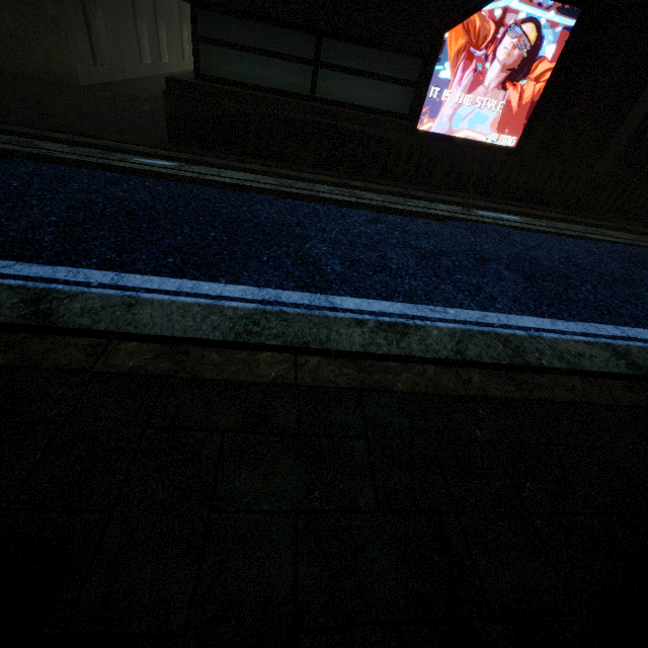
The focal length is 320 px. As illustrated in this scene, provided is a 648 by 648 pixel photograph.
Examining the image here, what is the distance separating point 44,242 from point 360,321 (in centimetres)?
296

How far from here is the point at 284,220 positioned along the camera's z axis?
4227 mm

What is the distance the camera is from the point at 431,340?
110 inches

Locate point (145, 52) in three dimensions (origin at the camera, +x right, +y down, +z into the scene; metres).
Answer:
(-6.63, -10.08, 12.02)

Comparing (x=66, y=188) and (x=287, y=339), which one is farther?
(x=66, y=188)

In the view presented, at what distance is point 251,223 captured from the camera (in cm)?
399

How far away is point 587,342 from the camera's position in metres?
3.17

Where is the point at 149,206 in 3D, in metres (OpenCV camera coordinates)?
(-2.10, -1.42, 3.89)

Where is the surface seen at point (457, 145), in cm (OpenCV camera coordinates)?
(247, -332, 602)

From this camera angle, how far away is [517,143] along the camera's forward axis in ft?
19.9

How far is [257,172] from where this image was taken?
223 inches

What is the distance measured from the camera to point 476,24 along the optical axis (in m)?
5.04

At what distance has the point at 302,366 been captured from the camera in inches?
89.9

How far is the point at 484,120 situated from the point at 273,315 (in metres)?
5.86

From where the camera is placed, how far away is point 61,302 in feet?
7.88

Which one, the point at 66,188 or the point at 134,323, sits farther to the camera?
the point at 66,188

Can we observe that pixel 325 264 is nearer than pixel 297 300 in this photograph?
No

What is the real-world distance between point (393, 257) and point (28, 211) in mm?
3932

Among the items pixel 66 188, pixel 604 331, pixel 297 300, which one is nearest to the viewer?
pixel 297 300

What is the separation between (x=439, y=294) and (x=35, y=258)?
12.3 ft

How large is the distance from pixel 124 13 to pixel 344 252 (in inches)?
518

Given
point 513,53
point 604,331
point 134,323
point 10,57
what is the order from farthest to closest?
point 10,57
point 513,53
point 604,331
point 134,323

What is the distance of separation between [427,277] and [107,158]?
5.02 metres
